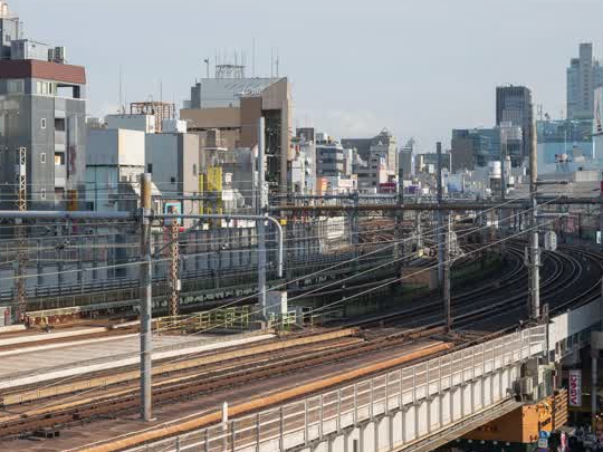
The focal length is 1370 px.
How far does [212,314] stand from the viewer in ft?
213

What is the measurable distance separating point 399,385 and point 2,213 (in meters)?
11.4

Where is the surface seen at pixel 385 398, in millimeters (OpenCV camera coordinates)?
(2134, 4424, 35456)

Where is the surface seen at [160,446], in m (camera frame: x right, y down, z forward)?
(-2.65, 4.15, 25.64)

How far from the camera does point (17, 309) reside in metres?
56.5

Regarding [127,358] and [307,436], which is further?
[127,358]

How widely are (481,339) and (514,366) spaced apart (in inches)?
320

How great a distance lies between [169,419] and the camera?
108 ft

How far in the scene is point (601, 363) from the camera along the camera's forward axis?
65701 millimetres

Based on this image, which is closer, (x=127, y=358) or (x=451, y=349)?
(x=127, y=358)

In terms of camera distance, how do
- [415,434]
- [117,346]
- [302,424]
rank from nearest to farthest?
[302,424]
[415,434]
[117,346]

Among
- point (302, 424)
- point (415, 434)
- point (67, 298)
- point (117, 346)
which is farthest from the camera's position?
point (67, 298)

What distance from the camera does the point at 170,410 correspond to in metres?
34.7

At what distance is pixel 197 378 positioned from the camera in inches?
1621

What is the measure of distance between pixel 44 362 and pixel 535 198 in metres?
21.5

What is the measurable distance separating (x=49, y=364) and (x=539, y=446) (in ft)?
60.1

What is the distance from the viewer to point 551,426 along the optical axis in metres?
52.0

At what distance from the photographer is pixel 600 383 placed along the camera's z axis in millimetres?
65555

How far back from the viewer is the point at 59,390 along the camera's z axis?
3734 centimetres

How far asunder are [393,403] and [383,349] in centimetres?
1621

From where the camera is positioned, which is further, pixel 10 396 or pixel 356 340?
pixel 356 340

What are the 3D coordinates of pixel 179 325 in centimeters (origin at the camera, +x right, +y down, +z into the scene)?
(-529, 430, 5914)

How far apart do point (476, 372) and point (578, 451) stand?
15.4 meters
